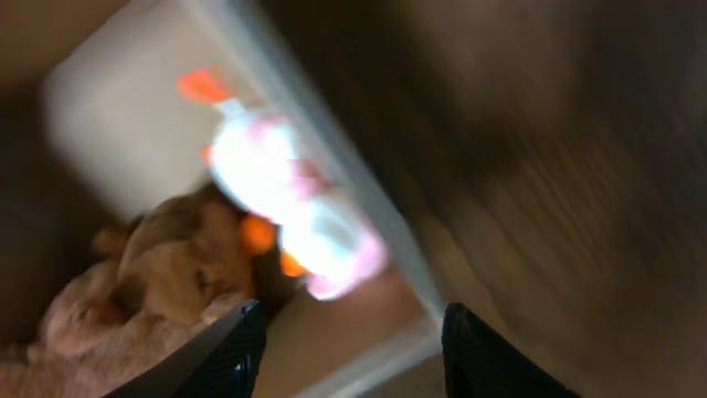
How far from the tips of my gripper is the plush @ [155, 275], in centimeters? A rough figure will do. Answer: 11
